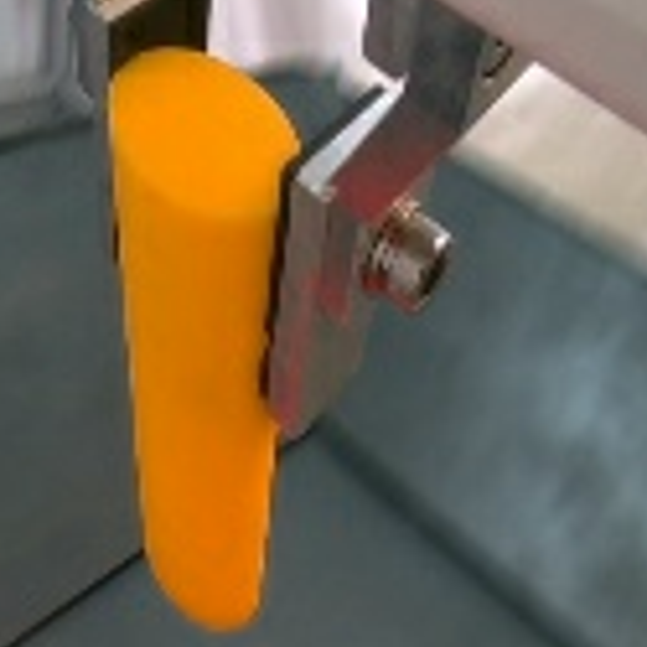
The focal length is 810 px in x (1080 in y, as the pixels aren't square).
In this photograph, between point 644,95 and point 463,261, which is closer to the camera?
point 644,95

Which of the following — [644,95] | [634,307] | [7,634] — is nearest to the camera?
[644,95]

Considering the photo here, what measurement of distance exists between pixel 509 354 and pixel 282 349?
540mm

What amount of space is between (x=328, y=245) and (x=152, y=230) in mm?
27

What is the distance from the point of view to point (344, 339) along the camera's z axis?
0.132 m

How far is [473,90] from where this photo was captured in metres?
0.107

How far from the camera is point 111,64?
12.9cm

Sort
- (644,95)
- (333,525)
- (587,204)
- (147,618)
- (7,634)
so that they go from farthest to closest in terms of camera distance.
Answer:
(587,204), (333,525), (147,618), (7,634), (644,95)

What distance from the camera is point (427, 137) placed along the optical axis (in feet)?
0.376

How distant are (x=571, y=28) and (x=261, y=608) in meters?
0.478

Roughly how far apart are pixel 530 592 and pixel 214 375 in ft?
1.647

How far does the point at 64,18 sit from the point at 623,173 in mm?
692

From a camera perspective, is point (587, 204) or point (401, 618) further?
point (587, 204)

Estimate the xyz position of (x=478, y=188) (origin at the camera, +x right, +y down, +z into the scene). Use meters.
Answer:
(0.120, -0.078, 0.696)

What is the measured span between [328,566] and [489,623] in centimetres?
11.3

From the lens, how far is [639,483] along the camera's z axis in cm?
59.7

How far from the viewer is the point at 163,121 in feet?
0.403

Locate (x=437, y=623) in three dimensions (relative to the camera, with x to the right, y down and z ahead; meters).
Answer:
(0.077, 0.153, 0.558)

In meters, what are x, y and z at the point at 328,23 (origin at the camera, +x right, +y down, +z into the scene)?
(0.001, -0.218, 0.839)

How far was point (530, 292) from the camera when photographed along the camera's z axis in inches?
25.88

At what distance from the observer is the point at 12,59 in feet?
3.477

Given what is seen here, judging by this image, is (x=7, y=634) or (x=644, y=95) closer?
(x=644, y=95)

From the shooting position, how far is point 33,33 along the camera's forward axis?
1072 millimetres
